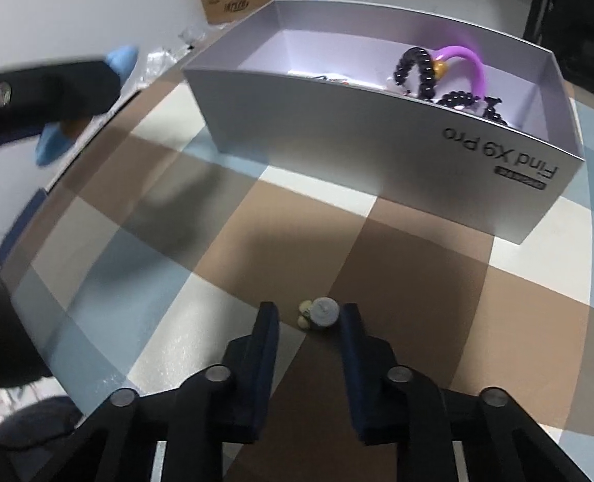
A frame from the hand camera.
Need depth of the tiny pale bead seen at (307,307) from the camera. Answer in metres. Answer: about 0.13 m
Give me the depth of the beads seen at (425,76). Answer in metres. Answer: about 0.13 m
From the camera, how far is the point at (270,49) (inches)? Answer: about 7 in
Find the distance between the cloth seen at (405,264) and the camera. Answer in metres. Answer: about 0.14 m
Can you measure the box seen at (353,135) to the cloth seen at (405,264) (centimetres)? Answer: about 6 cm
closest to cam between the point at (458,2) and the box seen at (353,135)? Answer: the box seen at (353,135)
